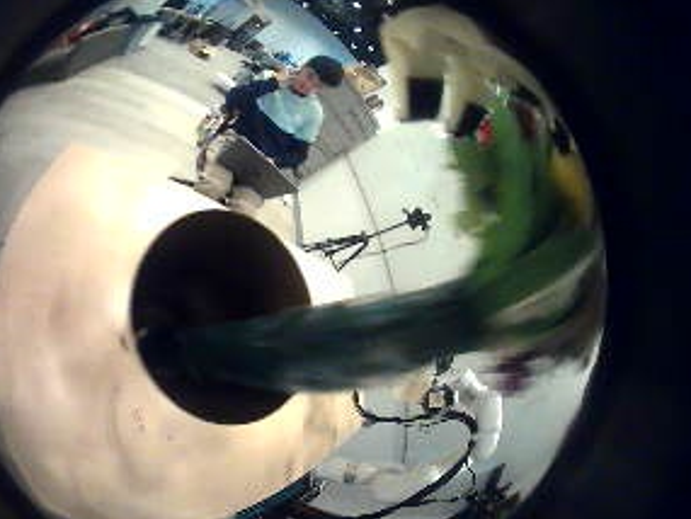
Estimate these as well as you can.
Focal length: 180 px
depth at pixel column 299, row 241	1963 millimetres
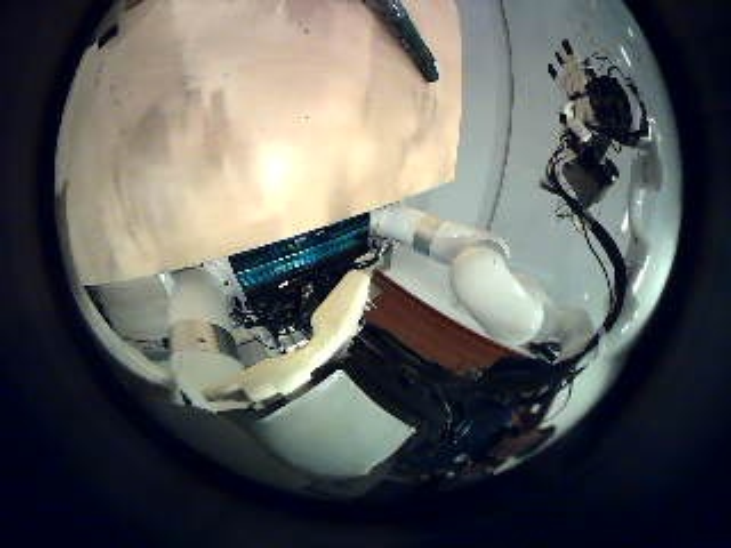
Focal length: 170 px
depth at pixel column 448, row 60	471 millimetres
